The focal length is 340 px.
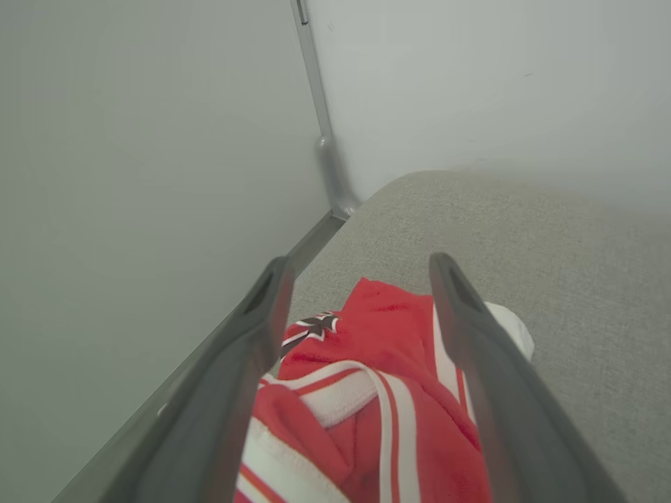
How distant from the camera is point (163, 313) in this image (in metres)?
0.523

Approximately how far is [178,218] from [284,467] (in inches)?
16.71

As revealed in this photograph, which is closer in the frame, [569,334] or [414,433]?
[414,433]

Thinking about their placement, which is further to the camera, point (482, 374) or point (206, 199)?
point (206, 199)

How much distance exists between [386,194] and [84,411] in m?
0.485

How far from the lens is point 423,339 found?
214mm

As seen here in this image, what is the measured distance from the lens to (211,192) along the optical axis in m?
0.519

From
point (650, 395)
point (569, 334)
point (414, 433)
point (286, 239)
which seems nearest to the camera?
point (414, 433)

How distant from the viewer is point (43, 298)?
1.309ft

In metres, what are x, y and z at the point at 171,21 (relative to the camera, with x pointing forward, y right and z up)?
(0.410, -0.194, 0.273)

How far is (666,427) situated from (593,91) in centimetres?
37.3

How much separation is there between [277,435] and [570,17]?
48.2 cm

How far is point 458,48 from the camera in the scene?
1.434 ft

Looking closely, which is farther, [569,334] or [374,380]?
[569,334]

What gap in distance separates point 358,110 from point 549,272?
18.51 inches

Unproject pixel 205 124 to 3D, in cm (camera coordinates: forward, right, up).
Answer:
(48.2, -17.6, 17.5)

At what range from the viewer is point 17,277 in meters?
0.375

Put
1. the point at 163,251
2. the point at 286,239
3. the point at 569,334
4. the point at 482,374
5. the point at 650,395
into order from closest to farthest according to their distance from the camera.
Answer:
1. the point at 482,374
2. the point at 650,395
3. the point at 569,334
4. the point at 163,251
5. the point at 286,239

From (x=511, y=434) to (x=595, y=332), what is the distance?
0.233m

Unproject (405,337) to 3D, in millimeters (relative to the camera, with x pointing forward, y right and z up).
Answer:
(213, 44, -54)

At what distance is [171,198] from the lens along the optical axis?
475 millimetres

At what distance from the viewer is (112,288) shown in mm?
453

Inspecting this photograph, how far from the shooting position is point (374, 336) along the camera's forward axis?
0.200 meters
